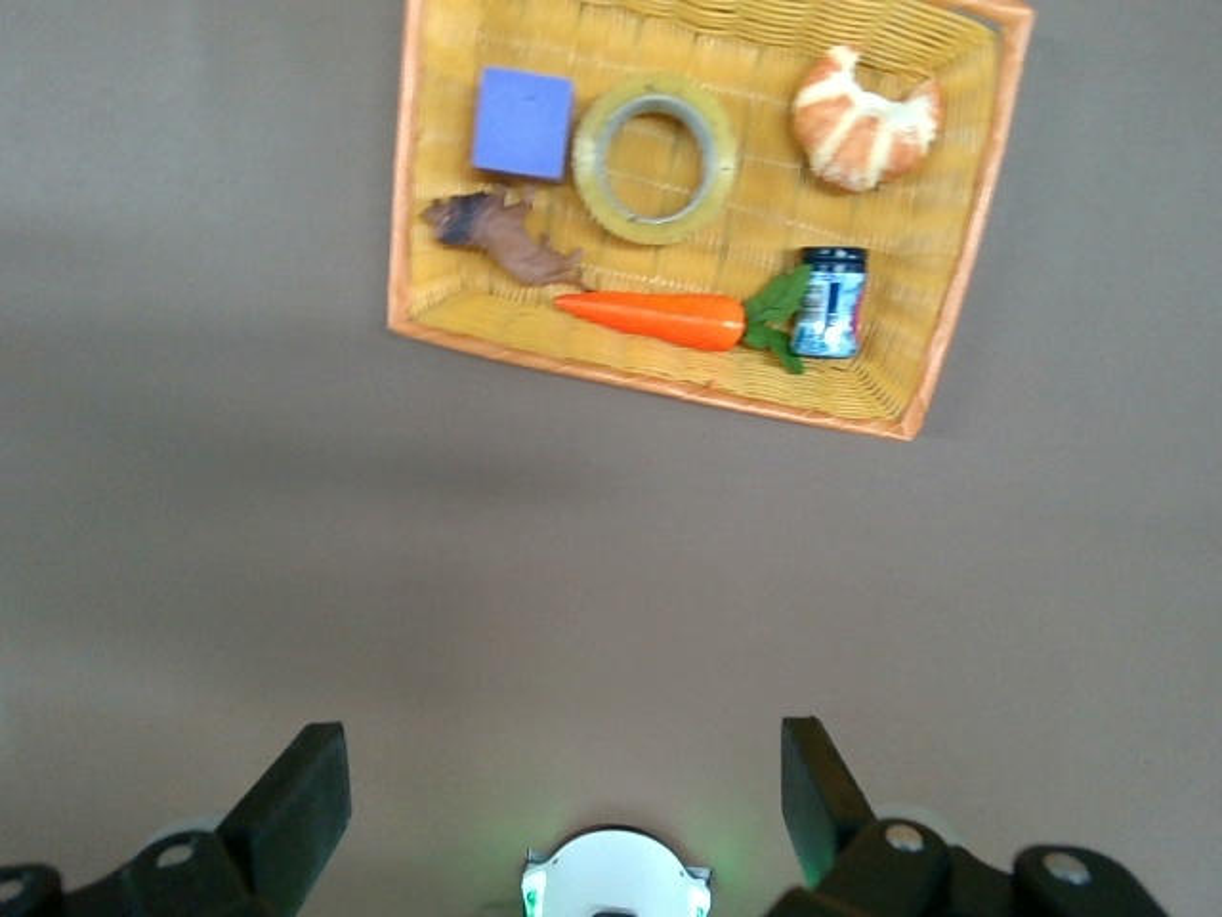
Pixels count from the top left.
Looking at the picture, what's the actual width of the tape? About 4.4 inches across.
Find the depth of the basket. Roughly 20.6 inches.
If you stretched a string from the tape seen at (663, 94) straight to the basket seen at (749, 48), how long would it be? It comes to 3.3 inches.
